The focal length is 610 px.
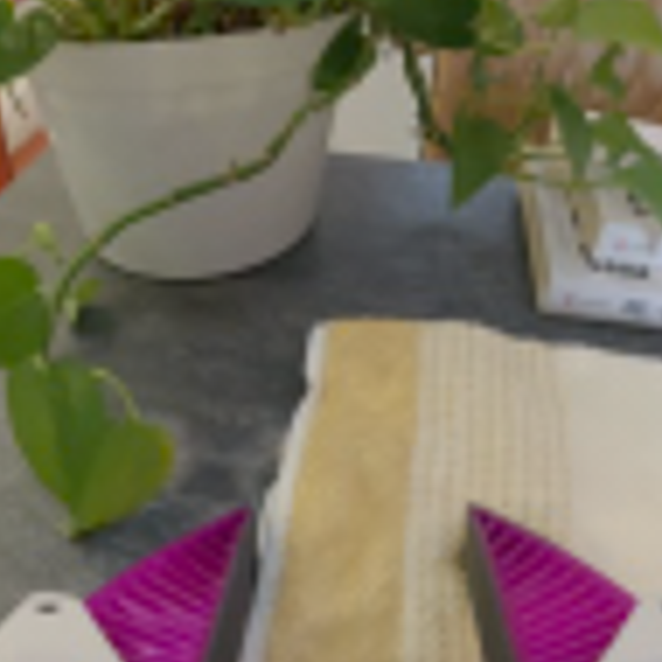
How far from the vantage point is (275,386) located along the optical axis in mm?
260

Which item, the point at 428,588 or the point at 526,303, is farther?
the point at 526,303

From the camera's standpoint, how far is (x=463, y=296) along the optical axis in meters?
0.305

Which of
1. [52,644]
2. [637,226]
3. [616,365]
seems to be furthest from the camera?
[637,226]

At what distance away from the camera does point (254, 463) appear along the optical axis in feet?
0.757

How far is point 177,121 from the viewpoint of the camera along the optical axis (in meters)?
0.231

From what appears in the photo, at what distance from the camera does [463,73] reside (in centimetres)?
70.0

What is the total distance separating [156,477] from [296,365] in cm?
8.7

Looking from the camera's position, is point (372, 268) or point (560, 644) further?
point (372, 268)

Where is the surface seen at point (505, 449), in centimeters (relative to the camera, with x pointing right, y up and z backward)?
(6.5, -4.5, -22.1)

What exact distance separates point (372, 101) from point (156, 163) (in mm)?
1207

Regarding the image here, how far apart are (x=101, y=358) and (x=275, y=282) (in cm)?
9.6

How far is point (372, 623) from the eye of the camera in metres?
0.172

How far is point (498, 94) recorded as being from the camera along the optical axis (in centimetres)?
71.6

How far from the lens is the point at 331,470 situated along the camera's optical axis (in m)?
0.213

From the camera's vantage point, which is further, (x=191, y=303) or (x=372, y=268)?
(x=372, y=268)

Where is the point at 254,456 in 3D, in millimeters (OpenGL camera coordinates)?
(-30, -49, -233)

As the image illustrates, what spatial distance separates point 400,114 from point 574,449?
125.7 centimetres

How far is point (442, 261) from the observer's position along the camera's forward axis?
327 millimetres

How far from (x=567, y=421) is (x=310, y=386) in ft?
0.342

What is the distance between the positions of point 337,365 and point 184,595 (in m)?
0.144

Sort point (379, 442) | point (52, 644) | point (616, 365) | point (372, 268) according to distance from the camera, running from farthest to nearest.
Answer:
point (372, 268)
point (616, 365)
point (379, 442)
point (52, 644)

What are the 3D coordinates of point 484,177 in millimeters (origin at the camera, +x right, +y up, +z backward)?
(73, 72, -277)
